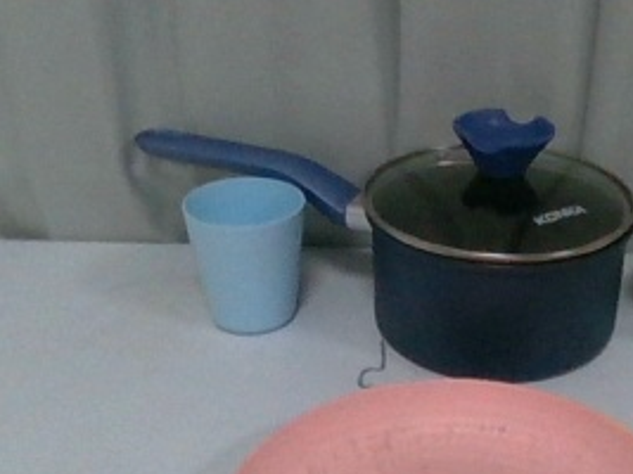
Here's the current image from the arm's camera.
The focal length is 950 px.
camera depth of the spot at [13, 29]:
63.9cm
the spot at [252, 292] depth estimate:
60.3cm
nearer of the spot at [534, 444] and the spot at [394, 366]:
the spot at [534, 444]
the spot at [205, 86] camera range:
64.8cm
